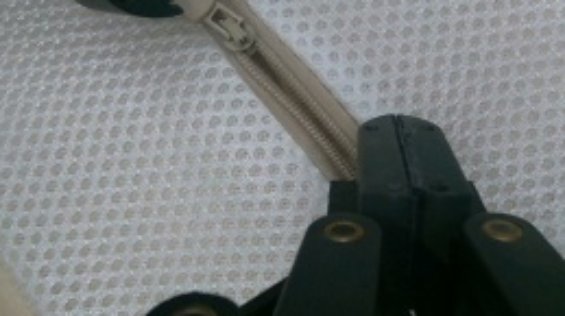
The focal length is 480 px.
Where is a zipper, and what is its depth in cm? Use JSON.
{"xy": [293, 92], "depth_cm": 11.9}
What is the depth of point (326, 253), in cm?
6.3
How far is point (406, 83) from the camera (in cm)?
11.9
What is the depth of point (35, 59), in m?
0.127
